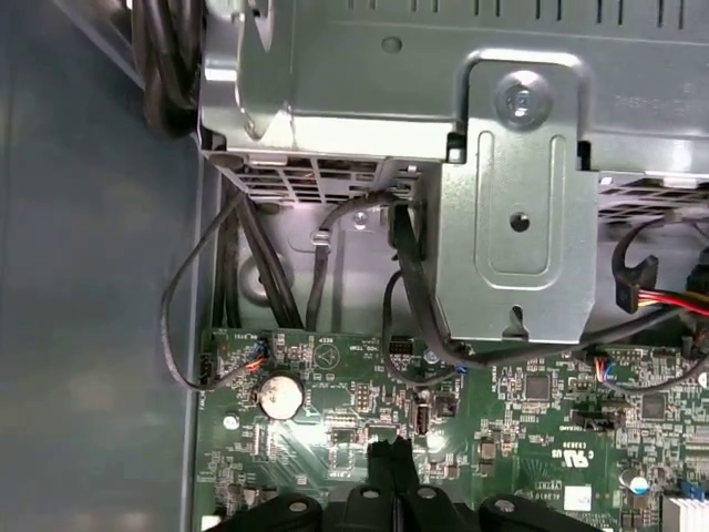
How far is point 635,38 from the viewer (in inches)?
5.20

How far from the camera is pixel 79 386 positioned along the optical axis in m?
0.12

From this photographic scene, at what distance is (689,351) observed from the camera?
209 mm

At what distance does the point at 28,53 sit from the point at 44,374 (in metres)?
0.07

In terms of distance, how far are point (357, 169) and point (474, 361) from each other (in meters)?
0.09

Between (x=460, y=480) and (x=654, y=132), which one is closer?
(x=654, y=132)

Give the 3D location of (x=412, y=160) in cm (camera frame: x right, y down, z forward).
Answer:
(1.8, -3.4, 13.4)

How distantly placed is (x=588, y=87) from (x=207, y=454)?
214 millimetres

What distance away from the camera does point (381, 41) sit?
130 millimetres

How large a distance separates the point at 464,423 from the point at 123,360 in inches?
5.99

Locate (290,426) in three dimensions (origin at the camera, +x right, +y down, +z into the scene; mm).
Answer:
(-30, 73, 209)

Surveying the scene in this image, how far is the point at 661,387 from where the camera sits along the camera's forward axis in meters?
0.21

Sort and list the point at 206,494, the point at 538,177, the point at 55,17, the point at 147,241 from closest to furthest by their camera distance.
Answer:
the point at 55,17 → the point at 538,177 → the point at 147,241 → the point at 206,494

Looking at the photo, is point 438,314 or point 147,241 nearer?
point 438,314

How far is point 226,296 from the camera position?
22.4 cm

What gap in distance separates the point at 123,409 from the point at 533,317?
135 mm

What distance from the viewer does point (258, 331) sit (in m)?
0.21

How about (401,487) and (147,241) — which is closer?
(401,487)

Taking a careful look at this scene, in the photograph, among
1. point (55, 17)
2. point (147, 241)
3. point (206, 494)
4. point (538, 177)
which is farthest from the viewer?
point (206, 494)

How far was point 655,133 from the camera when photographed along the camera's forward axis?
0.438 feet

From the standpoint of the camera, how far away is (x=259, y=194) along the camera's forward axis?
7.92 inches

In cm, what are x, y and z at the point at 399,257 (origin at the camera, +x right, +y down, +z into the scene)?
(1.5, -0.5, 14.3)

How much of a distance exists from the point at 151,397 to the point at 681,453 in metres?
0.24
